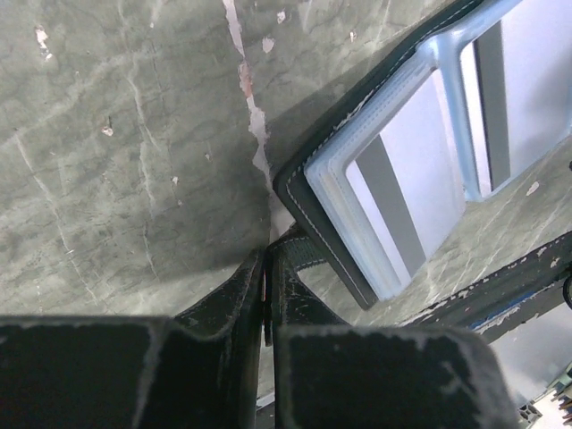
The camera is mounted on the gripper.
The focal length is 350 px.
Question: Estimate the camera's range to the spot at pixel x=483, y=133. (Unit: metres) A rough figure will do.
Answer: 0.15 metres

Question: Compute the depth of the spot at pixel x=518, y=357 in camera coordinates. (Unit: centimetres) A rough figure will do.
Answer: 44 centimetres

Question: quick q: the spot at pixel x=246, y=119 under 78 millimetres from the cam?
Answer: nope

